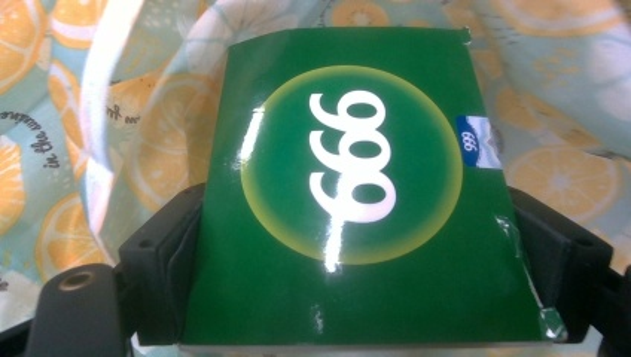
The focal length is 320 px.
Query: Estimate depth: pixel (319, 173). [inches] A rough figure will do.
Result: The depth is 3 in.
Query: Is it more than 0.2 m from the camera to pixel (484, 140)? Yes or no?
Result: No
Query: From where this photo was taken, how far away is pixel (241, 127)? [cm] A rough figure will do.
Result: Depth: 8 cm.
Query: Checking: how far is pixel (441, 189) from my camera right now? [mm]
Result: Its depth is about 69 mm.
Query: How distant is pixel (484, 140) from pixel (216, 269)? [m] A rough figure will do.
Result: Around 0.07 m, point to point.
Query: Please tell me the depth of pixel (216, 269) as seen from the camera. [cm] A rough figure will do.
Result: Around 6 cm.
